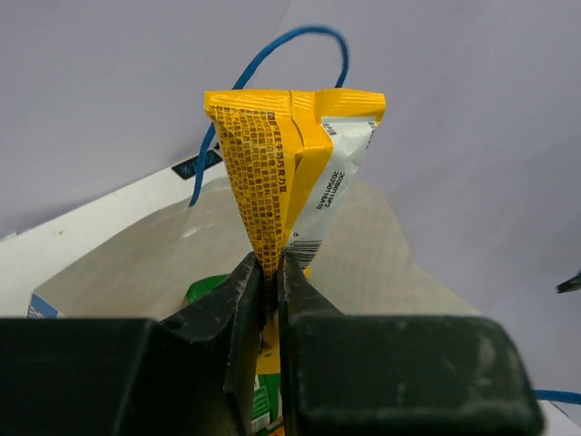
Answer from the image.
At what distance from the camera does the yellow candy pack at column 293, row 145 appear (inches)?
The depth is 5 inches.
